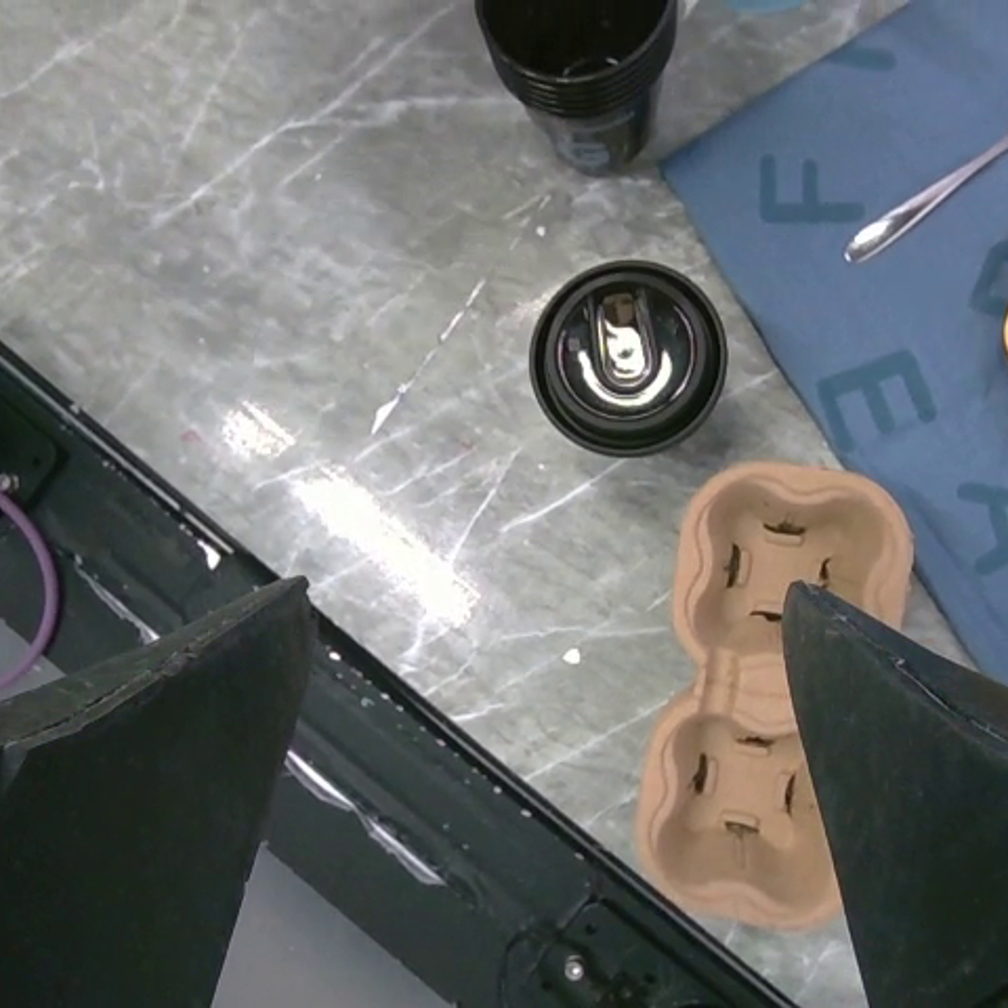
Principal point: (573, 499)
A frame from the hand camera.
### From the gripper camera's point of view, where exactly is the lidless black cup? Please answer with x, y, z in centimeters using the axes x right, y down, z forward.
[0.6, -23.3, 42.8]

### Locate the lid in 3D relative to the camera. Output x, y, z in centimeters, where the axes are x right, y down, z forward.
[2.5, -6.3, 36.3]

